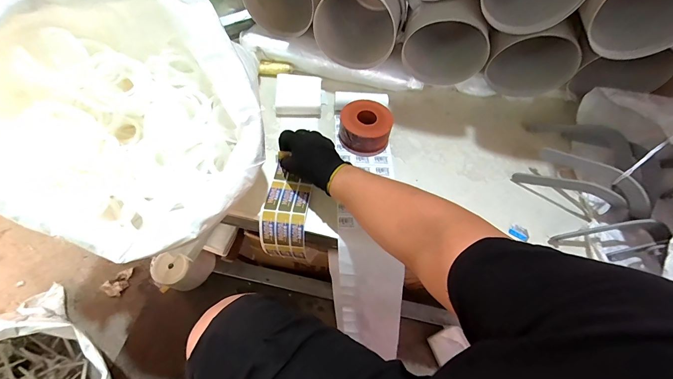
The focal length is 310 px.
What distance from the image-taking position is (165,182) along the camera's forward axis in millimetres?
484

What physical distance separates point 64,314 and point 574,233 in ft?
4.186

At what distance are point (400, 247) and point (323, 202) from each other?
0.182 meters

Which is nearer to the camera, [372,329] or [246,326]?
[246,326]

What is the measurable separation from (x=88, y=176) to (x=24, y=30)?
0.629ft

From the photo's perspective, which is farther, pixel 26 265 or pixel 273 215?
pixel 26 265

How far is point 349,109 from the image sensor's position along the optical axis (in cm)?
59.9

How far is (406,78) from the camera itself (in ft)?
2.255

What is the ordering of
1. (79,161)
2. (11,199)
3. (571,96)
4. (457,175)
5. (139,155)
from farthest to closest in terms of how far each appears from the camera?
(571,96) → (457,175) → (139,155) → (79,161) → (11,199)

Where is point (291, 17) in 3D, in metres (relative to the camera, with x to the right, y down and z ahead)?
(-0.117, -0.441, 0.799)

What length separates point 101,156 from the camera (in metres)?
0.450

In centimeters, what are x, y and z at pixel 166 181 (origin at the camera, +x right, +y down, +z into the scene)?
(-26.6, -1.2, 48.4)

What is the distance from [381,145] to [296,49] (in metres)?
0.291

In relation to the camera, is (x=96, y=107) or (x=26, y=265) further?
(x=26, y=265)

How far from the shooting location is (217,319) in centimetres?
39.2

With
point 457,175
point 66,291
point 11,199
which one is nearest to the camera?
point 11,199

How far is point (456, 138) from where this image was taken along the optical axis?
2.084 ft

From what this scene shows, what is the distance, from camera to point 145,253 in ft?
1.269

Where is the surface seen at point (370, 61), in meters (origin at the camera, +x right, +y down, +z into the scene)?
(0.077, -0.292, 0.713)

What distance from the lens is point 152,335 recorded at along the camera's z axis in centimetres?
82.5

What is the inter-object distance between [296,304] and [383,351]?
0.326 meters

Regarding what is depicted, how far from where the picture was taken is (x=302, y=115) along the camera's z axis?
0.626 metres

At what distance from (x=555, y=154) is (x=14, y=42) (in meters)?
0.826
